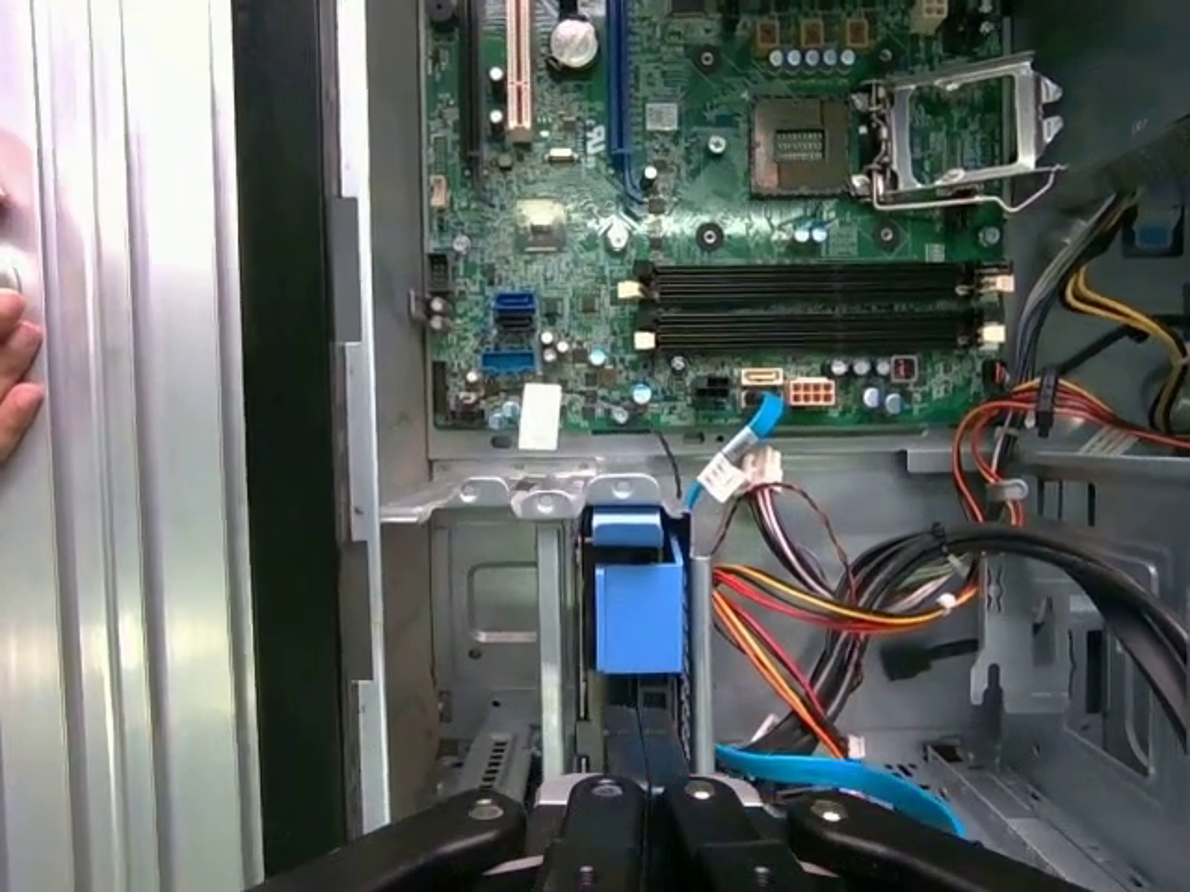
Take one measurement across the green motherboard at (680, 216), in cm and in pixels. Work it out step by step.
Actual size ≈ 24.1 cm
Endpoints: (428, 216), (1001, 216)
Apparent size = 1001 - 428 = 573 px
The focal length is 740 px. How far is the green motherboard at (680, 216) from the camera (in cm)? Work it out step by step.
Depth = focal length * actual size / apparent size = 740 * 24.1 / 573 = 31.1 cm
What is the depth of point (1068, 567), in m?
0.24
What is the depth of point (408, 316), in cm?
28.7
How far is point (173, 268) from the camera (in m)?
0.33
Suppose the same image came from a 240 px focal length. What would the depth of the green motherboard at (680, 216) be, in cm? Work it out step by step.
Depth = focal length * actual size / apparent size = 240 * 24.1 / 573 = 10.1 cm
